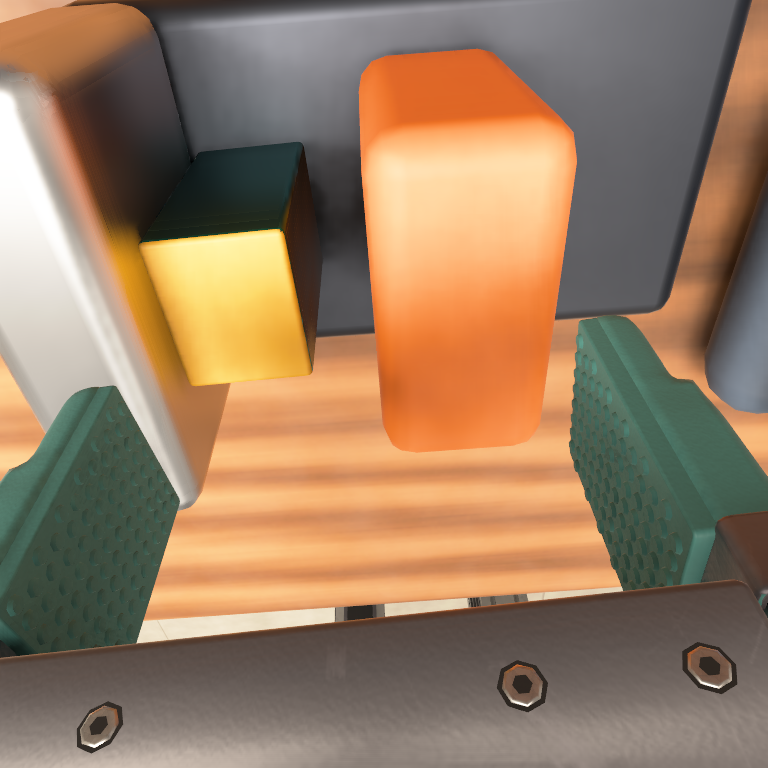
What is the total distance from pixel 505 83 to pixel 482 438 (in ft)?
0.322

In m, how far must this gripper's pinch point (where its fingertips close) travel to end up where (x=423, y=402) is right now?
0.041

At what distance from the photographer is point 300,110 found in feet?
0.694

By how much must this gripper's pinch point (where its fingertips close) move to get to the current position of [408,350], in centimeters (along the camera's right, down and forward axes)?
(1.3, -1.7, 2.6)

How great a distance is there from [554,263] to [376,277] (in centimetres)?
4.4

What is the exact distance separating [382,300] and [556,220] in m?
0.046

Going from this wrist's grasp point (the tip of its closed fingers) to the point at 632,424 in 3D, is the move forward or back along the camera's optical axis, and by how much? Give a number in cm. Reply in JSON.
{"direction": "back", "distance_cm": 3.8}

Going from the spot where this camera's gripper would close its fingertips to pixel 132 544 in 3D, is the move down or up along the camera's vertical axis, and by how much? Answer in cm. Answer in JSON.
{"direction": "down", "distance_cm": 2.5}

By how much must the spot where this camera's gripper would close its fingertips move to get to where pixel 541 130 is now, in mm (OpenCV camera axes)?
(40, -63, -4)

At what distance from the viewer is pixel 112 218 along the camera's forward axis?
145 millimetres

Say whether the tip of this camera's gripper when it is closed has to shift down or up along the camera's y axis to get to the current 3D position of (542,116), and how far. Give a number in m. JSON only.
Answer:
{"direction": "up", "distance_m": 0.067}

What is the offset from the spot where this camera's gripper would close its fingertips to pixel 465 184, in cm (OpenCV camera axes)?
(2.4, -5.2, -0.2)

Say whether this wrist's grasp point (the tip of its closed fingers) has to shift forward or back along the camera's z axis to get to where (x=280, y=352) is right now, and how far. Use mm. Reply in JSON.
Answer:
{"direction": "forward", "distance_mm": 49}

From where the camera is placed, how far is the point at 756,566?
6.9cm

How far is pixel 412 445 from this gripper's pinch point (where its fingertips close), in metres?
0.052

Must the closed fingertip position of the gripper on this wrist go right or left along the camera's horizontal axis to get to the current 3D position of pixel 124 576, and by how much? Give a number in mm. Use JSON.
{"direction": "left", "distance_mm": 45}

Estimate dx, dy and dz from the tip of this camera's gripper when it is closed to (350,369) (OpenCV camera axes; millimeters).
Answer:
(-12, -16, 191)

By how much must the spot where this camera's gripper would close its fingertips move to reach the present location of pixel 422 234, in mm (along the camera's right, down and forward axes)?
(15, -43, 5)

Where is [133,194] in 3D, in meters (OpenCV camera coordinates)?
(-0.068, -0.051, 0.159)

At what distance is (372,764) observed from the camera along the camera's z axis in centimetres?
5.4
